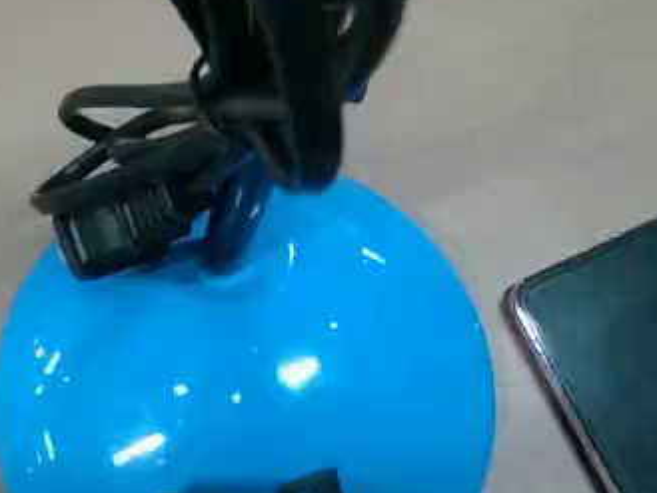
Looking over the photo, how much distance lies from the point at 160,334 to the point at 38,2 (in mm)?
118

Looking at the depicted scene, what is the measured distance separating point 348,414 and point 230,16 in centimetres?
13.6

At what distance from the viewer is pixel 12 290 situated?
21.3 cm

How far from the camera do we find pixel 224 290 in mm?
206

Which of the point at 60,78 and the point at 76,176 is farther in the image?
the point at 60,78

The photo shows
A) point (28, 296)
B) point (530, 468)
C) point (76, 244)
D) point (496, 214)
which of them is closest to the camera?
point (76, 244)

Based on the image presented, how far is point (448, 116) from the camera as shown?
0.857ft

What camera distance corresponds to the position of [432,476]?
0.21 meters

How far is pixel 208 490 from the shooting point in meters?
0.20

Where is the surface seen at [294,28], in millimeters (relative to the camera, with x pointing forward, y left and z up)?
(69, 3, 19)

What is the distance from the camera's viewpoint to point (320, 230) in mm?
224

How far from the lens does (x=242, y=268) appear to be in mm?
203

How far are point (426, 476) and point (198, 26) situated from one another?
14.5cm

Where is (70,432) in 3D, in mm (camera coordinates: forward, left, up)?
(196, 68, -49)

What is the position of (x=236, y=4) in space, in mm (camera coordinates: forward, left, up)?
(103, 12, 32)

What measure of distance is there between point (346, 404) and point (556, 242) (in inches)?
3.55

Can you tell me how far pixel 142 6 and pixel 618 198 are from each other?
0.17m

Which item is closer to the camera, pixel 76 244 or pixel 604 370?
pixel 76 244

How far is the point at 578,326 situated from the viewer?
0.24 metres

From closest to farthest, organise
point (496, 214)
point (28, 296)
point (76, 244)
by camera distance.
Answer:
point (76, 244), point (28, 296), point (496, 214)

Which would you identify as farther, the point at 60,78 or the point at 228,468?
the point at 60,78

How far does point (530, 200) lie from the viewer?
0.843 feet

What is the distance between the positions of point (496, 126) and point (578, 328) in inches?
2.84
